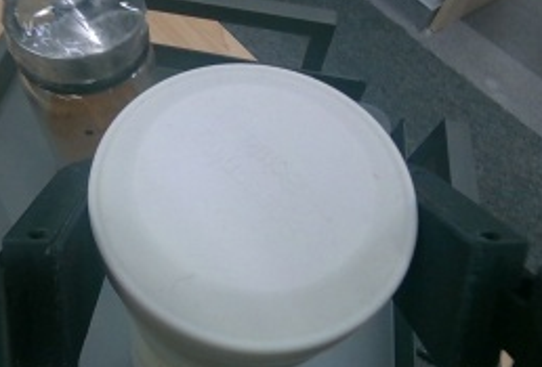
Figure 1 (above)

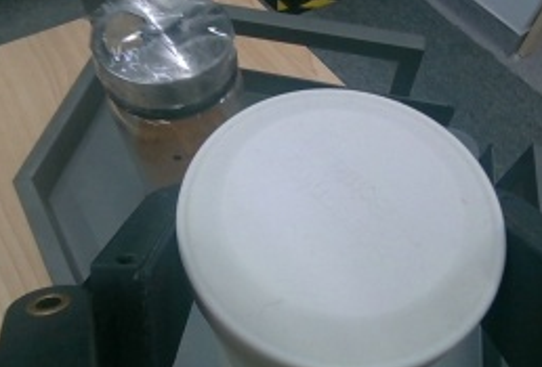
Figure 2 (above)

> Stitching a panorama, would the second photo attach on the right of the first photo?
no
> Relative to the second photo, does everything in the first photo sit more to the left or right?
left
